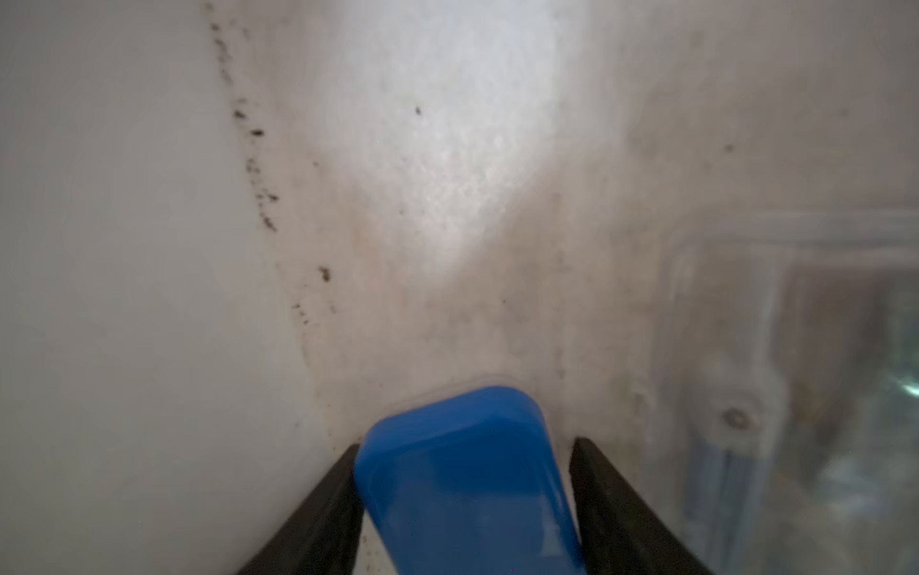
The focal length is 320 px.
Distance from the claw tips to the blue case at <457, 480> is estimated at 1.1cm.
